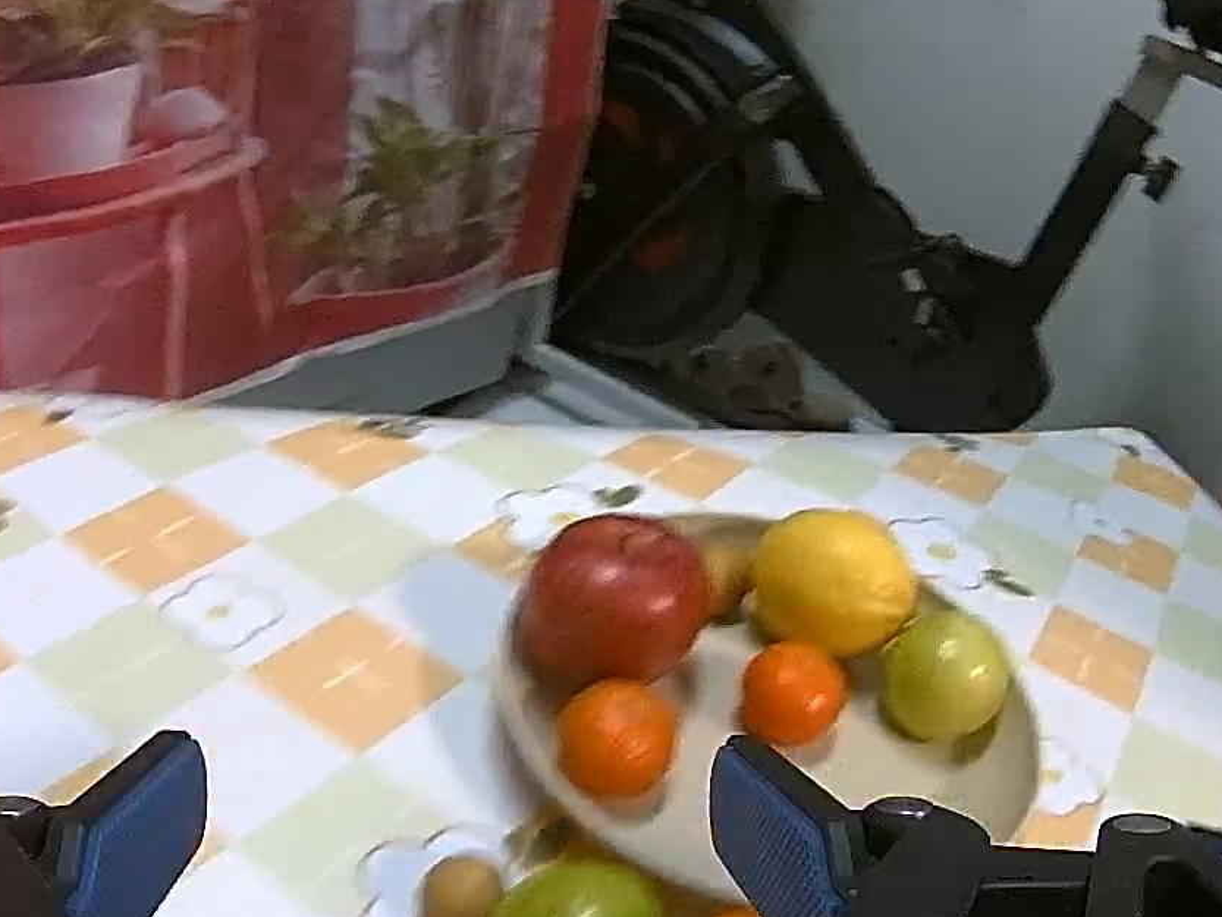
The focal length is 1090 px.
Suppose the red apple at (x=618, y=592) is centered in the frame; which way should the camera turn to center the yellow lemon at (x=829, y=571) instead, right or left?
right
If you cut the photo in half but wanted to keep the part of the cream plate at (x=985, y=776), which half would you throw away, right or left?
left
Nudge the red apple a little rightward in the picture: are the yellow lemon and the red apple then further apart or closer together?
closer together
